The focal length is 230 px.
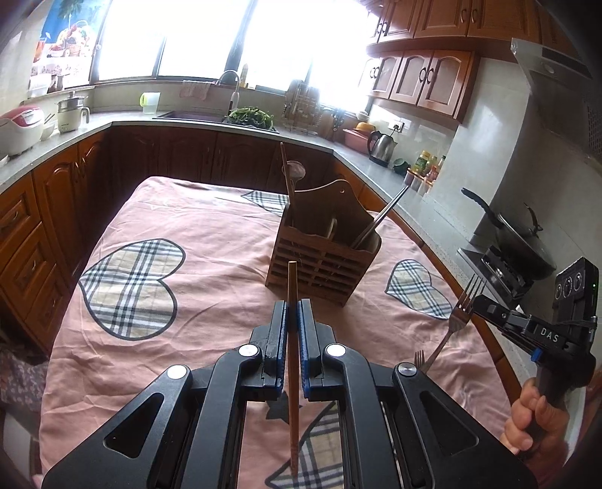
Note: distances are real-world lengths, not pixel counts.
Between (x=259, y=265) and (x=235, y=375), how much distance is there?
0.342m

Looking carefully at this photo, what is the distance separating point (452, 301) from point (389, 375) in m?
0.551

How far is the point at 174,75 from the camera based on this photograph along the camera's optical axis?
139.4cm

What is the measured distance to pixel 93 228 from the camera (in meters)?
1.051

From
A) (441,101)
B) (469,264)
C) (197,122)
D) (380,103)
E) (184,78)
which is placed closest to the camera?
(469,264)

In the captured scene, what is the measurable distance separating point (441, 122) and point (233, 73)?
57.33 inches

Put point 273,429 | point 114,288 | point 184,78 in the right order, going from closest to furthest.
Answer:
point 273,429 < point 114,288 < point 184,78

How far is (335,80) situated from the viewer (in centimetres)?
168.2

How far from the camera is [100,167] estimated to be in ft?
3.196

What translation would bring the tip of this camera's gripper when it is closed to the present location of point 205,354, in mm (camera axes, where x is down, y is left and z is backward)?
(96, 102, -117)

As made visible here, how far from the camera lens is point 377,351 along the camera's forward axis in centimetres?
31.9

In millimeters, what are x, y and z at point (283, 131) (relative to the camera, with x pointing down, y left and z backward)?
(-779, 42, -1431)

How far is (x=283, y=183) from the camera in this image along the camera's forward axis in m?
1.453

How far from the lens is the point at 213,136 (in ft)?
3.875

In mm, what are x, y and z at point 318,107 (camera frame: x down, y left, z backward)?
(-1045, -219, -1517)

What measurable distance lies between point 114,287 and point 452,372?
0.572 meters

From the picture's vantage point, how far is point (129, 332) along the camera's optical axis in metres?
0.228

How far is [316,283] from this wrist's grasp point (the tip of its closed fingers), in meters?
0.239

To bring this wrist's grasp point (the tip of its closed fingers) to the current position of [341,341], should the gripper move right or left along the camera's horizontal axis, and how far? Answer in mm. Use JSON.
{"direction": "right", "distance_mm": 77}

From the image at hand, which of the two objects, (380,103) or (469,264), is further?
(380,103)

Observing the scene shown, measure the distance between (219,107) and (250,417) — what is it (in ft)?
6.134

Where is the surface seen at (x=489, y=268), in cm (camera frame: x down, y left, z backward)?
(7.5, -69.1, -58.0)

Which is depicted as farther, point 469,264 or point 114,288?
point 469,264

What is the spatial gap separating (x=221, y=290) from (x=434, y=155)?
4.812ft

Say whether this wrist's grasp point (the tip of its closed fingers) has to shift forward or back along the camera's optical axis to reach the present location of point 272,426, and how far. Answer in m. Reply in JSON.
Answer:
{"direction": "forward", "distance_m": 0.069}

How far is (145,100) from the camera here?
1138 mm

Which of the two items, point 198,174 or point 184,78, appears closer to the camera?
point 198,174
